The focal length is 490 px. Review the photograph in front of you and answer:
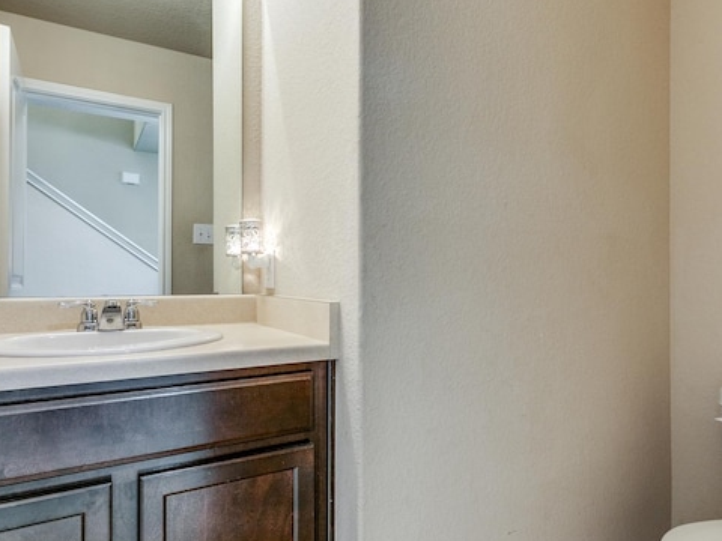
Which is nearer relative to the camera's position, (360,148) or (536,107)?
(360,148)

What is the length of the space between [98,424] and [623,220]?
1.57m

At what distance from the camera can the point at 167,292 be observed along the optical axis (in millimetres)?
1497

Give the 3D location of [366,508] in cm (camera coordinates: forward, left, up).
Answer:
(109, -1, -53)

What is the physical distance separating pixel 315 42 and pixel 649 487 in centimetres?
176

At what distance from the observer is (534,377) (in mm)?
1386

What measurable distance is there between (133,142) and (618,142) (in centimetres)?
153

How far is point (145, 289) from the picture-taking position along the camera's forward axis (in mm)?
1463

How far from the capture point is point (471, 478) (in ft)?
4.12

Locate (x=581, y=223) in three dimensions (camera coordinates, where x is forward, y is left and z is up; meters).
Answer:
(1.49, -0.65, 0.14)

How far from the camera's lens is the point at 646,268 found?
1.68 m

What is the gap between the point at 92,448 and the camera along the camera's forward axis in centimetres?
88

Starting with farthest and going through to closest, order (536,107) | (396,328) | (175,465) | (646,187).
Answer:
(646,187), (536,107), (396,328), (175,465)

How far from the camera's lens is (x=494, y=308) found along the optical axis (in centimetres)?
130

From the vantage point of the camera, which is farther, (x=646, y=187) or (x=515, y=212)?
(x=646, y=187)

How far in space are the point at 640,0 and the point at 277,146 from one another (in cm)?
130

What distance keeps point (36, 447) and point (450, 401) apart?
88cm

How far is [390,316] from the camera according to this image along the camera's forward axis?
44.6 inches

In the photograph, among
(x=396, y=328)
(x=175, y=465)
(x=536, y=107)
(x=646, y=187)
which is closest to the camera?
(x=175, y=465)

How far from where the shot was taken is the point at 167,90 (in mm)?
1538

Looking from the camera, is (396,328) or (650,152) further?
(650,152)

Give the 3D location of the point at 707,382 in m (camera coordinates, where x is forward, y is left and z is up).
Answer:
(1.68, -1.15, -0.37)

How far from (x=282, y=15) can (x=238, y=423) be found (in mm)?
1170
